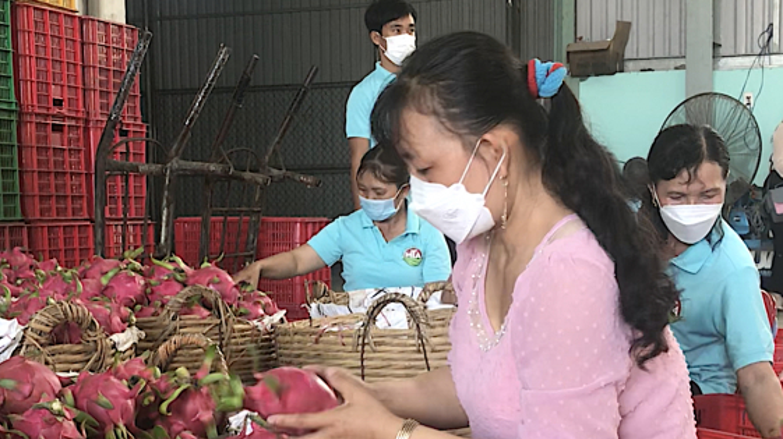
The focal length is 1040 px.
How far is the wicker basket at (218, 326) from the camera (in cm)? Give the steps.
Endpoints: (136, 322), (277, 362)
Physical size ≈ 37.7 cm
Size in the image = √((277 − 136)² + (362 − 322)²) = 147 px
Depth = focal length × physical size / size in the image = 1040 × 37.7 / 147 = 266.7 cm
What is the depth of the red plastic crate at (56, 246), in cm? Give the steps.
Endpoints: (27, 244), (93, 244)
Physical size ≈ 32.3 cm
Size in the image = 93 − 27 = 66 px
Depth = focal length × physical size / size in the image = 1040 × 32.3 / 66 = 509.0 cm
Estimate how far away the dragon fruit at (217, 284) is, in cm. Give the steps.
Endpoints: (188, 274), (238, 295)
Physical size ≈ 15.7 cm
Size in the image = √((238 − 188)² + (295 − 274)²) = 54 px
Depth = focal length × physical size / size in the image = 1040 × 15.7 / 54 = 302.4 cm
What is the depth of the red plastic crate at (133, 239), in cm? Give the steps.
Endpoints: (104, 238), (154, 238)
Physical size ≈ 25.1 cm
Size in the image = 154 − 104 = 50 px
Depth = focal length × physical size / size in the image = 1040 × 25.1 / 50 = 522.1 cm
